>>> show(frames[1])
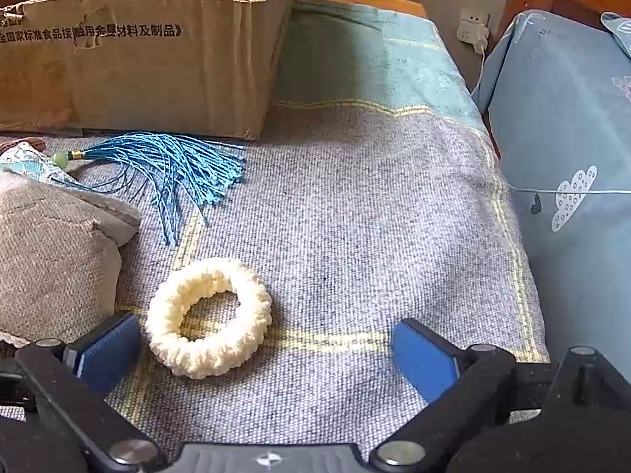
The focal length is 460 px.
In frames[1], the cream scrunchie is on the left.
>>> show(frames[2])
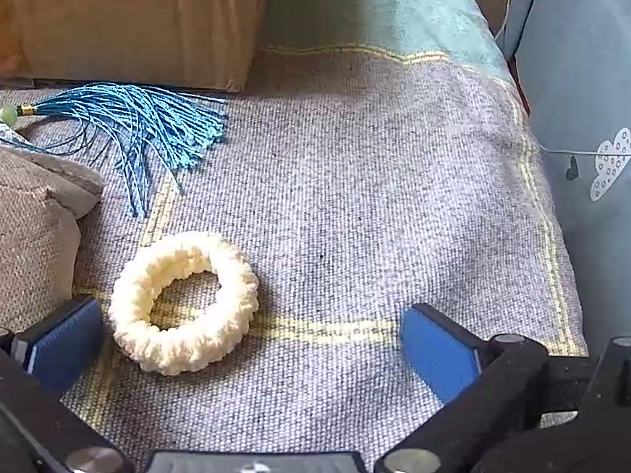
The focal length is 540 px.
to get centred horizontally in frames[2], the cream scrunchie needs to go right.
